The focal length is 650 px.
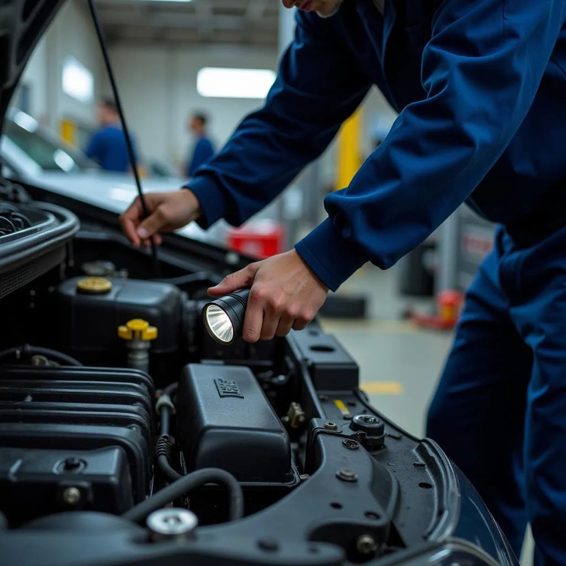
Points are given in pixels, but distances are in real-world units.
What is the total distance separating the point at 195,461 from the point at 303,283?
0.96 ft

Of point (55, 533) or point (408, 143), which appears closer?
point (55, 533)

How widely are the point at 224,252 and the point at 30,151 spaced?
2.82 metres

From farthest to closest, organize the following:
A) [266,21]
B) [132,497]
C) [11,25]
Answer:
[266,21] > [11,25] > [132,497]

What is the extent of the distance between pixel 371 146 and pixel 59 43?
543cm

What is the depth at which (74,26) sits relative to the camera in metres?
12.1

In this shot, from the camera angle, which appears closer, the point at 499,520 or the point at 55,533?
the point at 55,533

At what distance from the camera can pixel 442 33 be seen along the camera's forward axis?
0.97 m

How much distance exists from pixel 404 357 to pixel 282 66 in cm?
272

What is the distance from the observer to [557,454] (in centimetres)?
112

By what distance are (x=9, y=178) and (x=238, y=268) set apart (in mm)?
726

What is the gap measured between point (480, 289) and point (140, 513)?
3.32 ft

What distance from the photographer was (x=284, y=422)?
4.07ft

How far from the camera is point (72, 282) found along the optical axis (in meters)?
1.43

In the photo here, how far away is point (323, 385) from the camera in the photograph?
126 centimetres

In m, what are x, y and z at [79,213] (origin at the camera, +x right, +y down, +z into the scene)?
(-0.60, -0.20, 1.91)

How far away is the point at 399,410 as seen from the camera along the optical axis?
2969 mm

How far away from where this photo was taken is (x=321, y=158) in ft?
29.3

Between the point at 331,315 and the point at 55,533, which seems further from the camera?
the point at 331,315

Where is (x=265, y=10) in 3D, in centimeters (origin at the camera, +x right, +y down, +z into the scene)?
(-33, -501, 1199)

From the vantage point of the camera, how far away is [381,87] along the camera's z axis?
1381 mm

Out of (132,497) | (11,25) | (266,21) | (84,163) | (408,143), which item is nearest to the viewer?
(132,497)

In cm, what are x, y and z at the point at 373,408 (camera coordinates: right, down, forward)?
(17, 23, 120)
